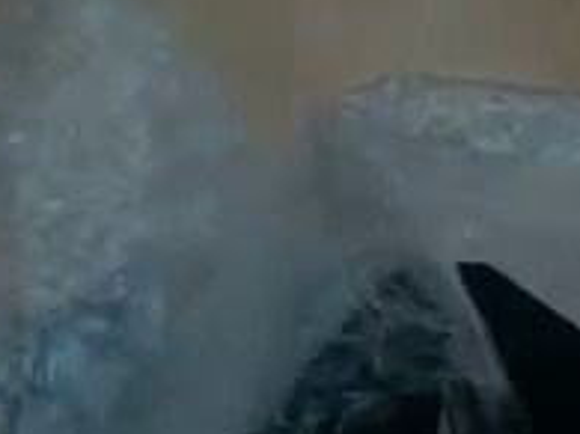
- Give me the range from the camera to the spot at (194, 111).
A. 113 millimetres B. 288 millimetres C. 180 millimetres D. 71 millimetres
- B
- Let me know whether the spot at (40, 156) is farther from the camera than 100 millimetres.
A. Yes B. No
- A
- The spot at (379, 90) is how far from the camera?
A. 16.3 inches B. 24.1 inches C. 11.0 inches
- C
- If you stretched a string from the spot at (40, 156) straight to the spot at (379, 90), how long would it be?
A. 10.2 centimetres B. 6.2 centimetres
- A
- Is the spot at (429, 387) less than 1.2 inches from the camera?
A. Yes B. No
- B
